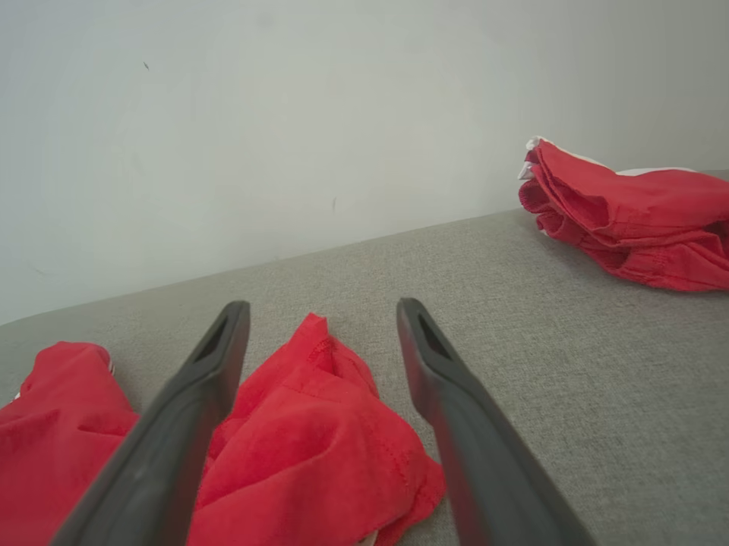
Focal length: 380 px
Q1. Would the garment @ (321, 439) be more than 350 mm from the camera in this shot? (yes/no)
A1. no

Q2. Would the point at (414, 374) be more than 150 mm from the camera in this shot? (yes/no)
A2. no

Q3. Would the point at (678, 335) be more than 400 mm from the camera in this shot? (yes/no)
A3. no

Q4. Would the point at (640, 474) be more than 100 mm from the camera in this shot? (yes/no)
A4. yes

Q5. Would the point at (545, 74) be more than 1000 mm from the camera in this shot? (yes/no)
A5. no

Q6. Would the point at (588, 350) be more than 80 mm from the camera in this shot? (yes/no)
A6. yes

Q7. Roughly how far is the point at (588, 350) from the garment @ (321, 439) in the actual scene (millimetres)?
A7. 146 mm

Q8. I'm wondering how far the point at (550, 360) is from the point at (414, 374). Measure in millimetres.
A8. Close to 141 mm.

